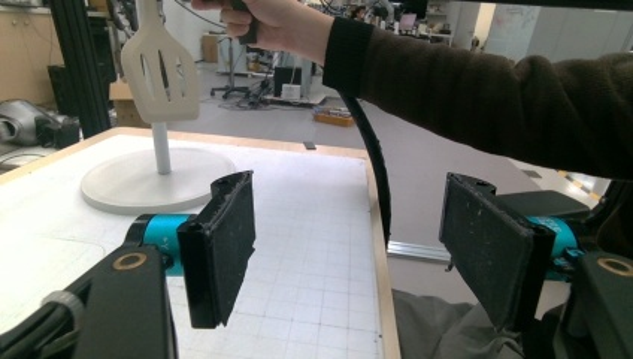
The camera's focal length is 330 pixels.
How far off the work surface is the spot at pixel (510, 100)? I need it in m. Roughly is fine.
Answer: 0.17 meters.
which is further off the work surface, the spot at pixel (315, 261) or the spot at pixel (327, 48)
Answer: The spot at pixel (327, 48).
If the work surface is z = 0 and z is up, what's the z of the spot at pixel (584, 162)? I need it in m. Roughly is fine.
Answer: 0.12 meters.
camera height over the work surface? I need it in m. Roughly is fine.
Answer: 0.22 meters.
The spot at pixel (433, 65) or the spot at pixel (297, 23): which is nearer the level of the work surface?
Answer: The spot at pixel (433, 65).
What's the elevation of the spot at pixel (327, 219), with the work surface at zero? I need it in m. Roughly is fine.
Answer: 0.00 meters.
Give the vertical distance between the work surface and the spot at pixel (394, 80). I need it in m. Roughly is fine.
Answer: 0.18 meters.
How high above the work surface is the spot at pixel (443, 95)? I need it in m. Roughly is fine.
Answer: 0.17 meters.
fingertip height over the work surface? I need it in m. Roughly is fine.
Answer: 0.17 meters.
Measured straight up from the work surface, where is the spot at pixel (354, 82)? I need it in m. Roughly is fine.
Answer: 0.17 meters.
